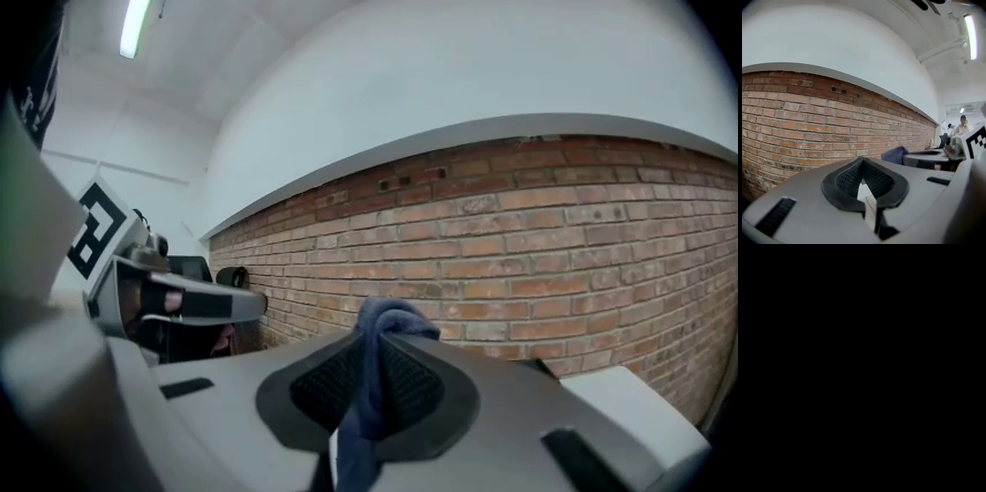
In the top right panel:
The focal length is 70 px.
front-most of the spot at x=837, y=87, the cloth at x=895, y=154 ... the cloth at x=895, y=154
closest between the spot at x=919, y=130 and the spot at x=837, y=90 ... the spot at x=837, y=90
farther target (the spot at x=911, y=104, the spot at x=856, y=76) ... the spot at x=911, y=104
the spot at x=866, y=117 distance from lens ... 59.6 cm
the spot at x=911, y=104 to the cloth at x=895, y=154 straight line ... 78.7 cm
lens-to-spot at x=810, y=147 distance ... 39.2 cm
